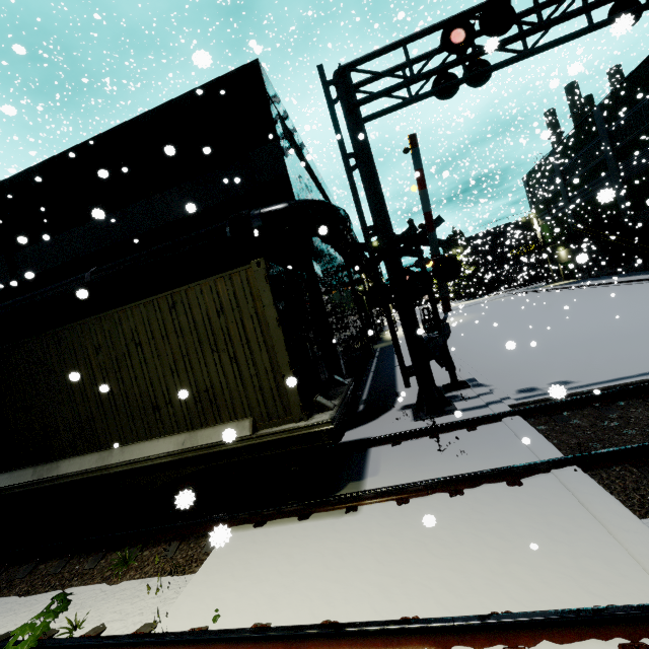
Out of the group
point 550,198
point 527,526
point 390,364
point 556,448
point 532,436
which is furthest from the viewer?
point 550,198

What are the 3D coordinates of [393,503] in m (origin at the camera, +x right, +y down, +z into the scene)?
(1.03, 2.66, 4.82)

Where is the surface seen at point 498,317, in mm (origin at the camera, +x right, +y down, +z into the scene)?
(13574, -514, 25328)

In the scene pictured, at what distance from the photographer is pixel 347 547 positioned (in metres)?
4.18

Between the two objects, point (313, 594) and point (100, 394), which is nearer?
point (313, 594)

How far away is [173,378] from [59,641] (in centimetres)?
329

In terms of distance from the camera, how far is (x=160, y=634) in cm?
337

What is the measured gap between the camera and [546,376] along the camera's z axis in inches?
364

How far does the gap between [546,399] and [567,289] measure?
3140 cm

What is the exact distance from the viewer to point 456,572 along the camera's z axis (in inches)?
132

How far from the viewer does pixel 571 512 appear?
3740 millimetres

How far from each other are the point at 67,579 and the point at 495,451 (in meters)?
7.49

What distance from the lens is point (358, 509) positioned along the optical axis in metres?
4.92

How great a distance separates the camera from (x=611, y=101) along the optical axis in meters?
27.0

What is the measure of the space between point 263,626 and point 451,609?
1.88 metres

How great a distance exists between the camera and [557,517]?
3715mm

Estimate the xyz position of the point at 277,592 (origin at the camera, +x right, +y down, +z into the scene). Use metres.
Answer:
(-0.54, 3.10, 3.75)

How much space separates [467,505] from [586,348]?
9702mm

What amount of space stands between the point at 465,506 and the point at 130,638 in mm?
4131

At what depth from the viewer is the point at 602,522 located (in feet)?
11.3

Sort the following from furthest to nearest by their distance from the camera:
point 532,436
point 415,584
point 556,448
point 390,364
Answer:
point 390,364, point 532,436, point 556,448, point 415,584

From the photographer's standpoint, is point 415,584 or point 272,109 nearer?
point 415,584

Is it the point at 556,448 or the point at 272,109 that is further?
the point at 272,109
